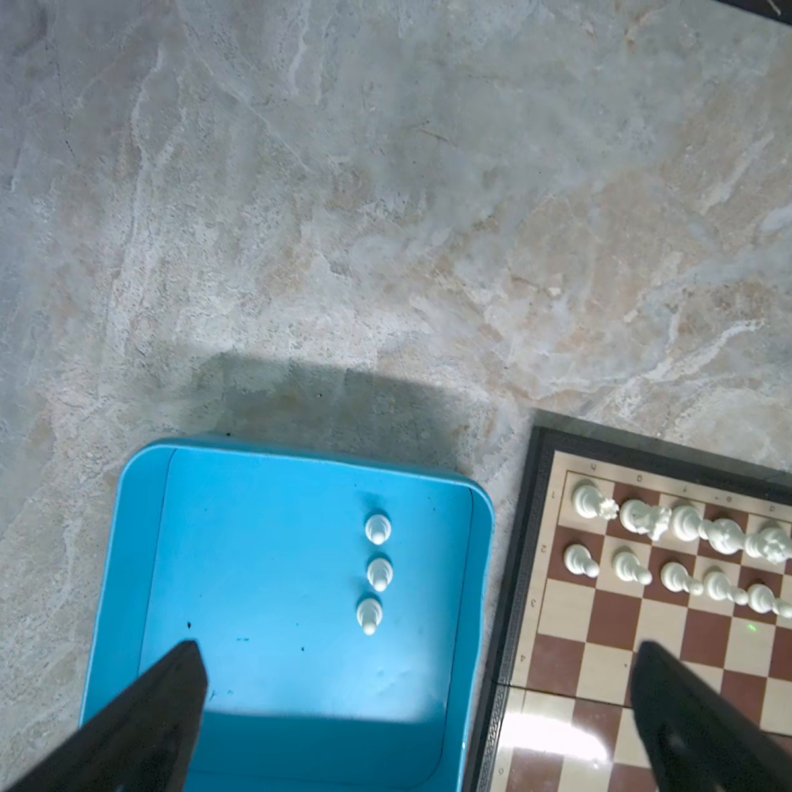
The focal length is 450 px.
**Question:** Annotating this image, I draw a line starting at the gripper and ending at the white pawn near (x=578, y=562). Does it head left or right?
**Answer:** right

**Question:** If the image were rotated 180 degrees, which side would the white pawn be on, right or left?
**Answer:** left

